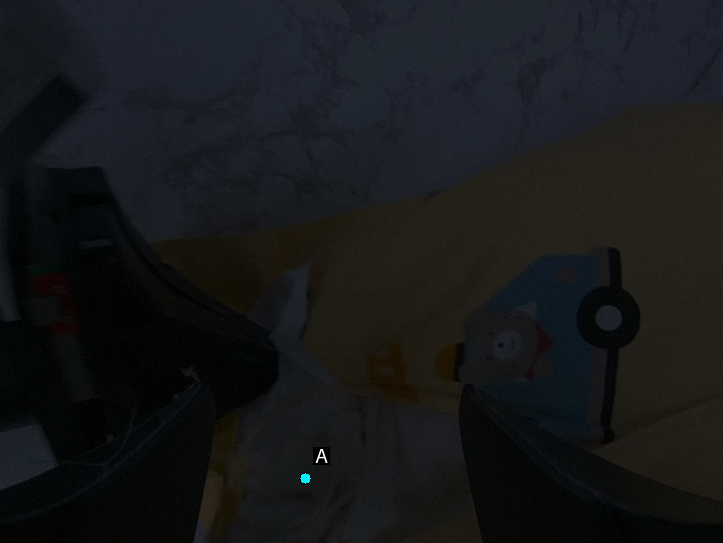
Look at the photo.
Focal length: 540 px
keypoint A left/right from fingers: Left 0.4 inches
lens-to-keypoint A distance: 7.3 inches
